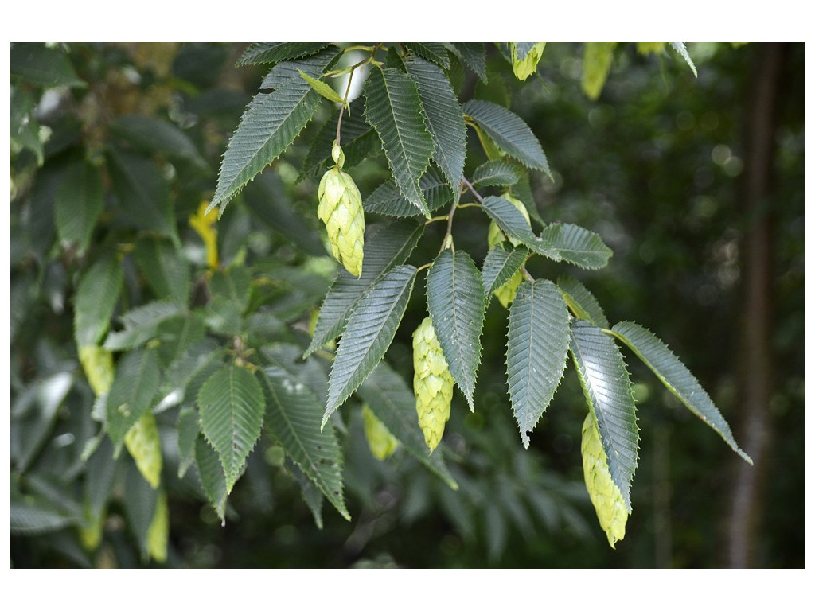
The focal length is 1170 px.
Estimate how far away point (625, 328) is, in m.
0.50
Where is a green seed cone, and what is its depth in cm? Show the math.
Position in the image: (431, 383)
Opposite edges: (426, 317), (434, 448)
Size in the image = √((434 − 426)² + (448 − 317)²) = 131 px
Actual size ≈ 5.4 cm
Distance = focal length × actual size / size in the image = 1170 × 5.4 / 131 = 48.2 cm
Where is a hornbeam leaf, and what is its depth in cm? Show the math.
Position in the image: (609, 400)
Opposite edges: (584, 320), (630, 511)
Size in the image = √((630 − 584)² + (511 − 320)²) = 196 px
Actual size ≈ 7.9 cm
Distance = focal length × actual size / size in the image = 1170 × 7.9 / 196 = 47.2 cm
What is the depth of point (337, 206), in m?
0.47
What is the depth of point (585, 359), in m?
0.48
